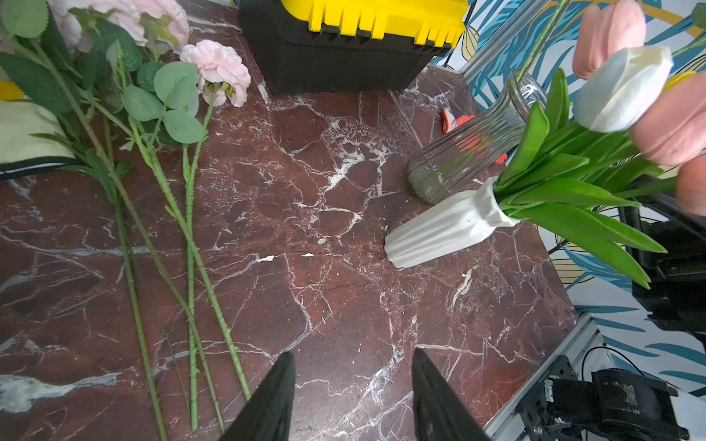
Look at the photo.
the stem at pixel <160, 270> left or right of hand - Left.
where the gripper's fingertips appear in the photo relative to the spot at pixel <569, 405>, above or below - Above.
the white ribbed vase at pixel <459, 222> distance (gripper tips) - 22.3 cm.
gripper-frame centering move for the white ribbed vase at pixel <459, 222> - 12.0 cm right, 4.0 cm down.
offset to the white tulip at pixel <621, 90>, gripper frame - 14.5 cm right, 8.6 cm up, 8.6 cm forward.
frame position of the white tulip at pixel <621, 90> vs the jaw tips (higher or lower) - Higher.
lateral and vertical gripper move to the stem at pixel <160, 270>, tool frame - 17.7 cm left, 5.4 cm down.
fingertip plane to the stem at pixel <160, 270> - 12.1 cm.
